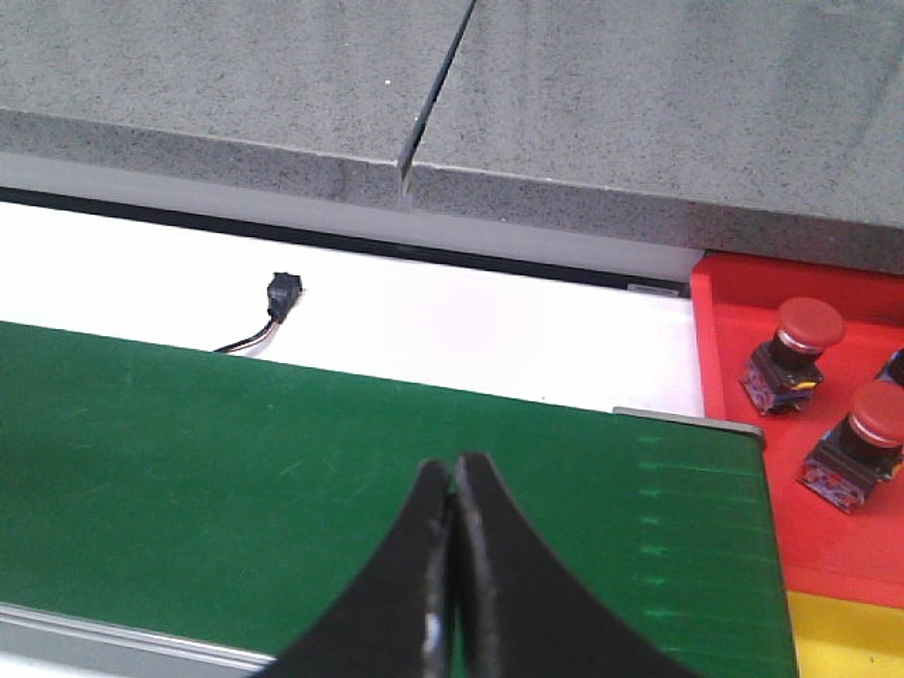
### Am I, at my fingertips, closer than 730 mm to the red button @ <808, 321>? Reply YES or NO.
YES

### Am I, at my fingertips, closer than 200 mm to the red tray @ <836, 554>? Reply YES or NO.
NO

